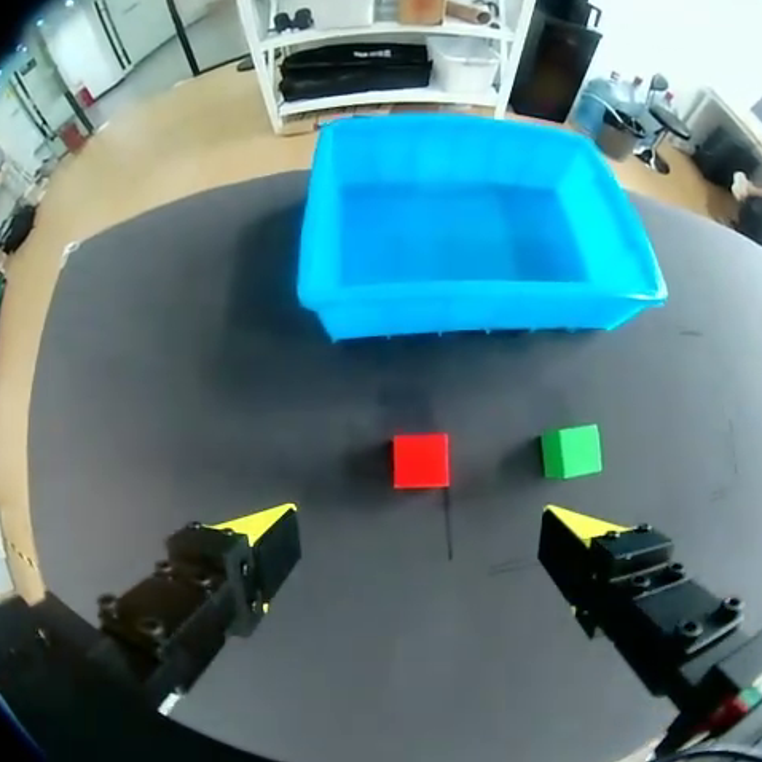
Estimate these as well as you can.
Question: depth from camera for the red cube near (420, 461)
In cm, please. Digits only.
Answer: 18.3

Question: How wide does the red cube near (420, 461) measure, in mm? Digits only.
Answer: 32

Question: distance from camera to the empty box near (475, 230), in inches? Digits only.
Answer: 9.8

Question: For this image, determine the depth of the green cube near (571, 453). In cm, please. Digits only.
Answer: 18.5

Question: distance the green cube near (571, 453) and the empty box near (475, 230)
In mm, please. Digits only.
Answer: 184

